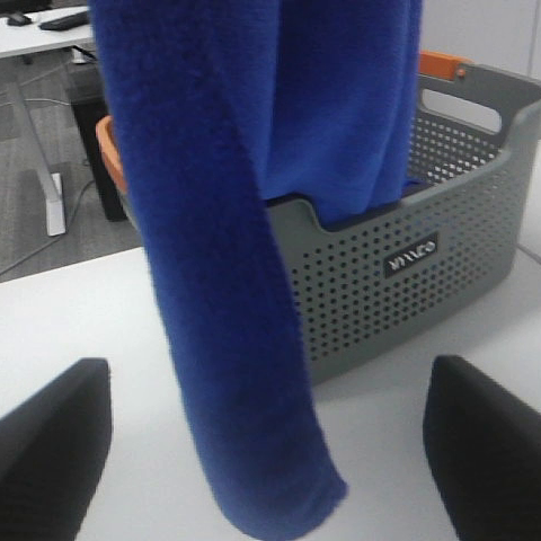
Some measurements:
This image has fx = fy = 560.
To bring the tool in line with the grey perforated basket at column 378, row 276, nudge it right.
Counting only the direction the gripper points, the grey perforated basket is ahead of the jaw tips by 12.2 in.
